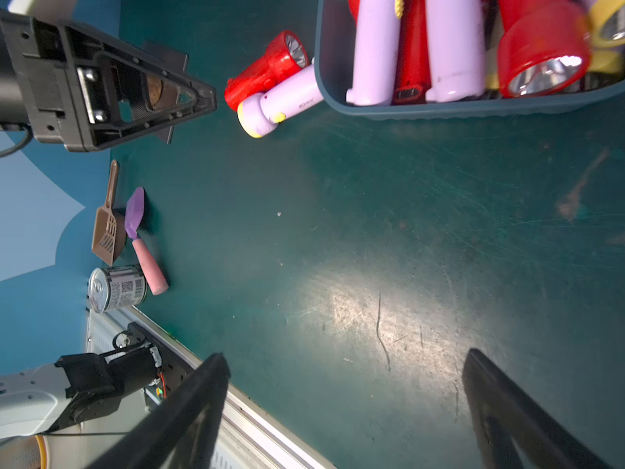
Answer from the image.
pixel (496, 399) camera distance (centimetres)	7.3
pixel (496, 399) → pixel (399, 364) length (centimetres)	22.6
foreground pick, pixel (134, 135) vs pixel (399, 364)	pixel (134, 135)
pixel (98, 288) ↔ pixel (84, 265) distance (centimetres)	22.6
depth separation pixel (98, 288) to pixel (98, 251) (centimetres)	10.1
